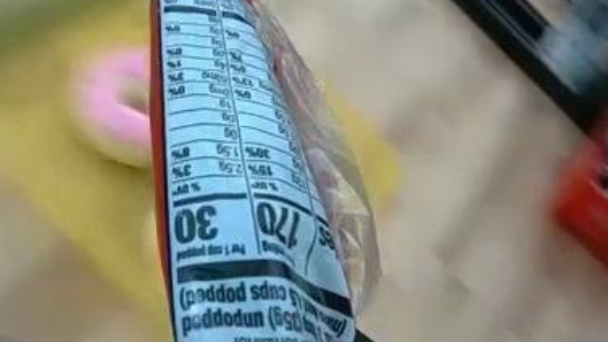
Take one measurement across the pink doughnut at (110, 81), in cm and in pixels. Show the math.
Actual size ≈ 7.0 cm
Edge pixels: (110, 54), (113, 159)
Size in the image = sqrt((113 - 110)^2 + (159 - 54)^2) = 105 px
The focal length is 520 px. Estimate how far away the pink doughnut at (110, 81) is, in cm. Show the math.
Depth = focal length * actual size / size in the image = 520 * 7.0 / 105 = 34.7 cm
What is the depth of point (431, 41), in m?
0.52
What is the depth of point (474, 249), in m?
0.44
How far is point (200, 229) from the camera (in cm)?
8.0
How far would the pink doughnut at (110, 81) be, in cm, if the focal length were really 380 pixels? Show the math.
Depth = focal length * actual size / size in the image = 380 * 7.0 / 105 = 25.3 cm
